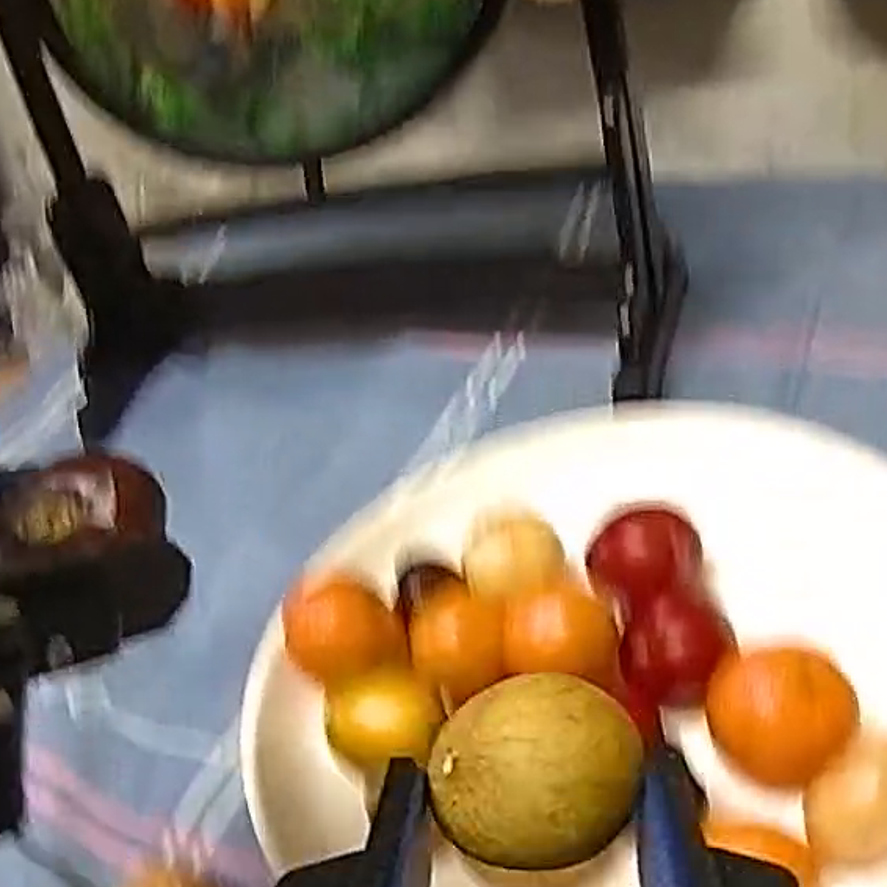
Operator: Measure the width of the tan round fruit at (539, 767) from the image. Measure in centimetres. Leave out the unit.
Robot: 2.7
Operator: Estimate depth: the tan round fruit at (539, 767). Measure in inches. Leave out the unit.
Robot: 4.3
